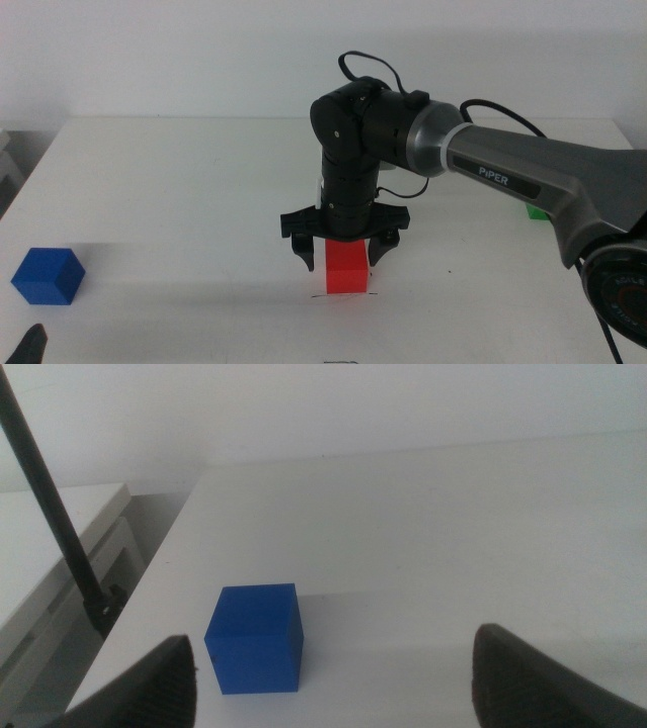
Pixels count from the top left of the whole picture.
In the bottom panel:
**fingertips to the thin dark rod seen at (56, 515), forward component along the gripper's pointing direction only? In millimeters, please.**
281 millimeters

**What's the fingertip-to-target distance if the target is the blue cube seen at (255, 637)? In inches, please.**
5.5 inches

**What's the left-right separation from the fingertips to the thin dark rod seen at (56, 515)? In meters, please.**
Left by 0.235 meters

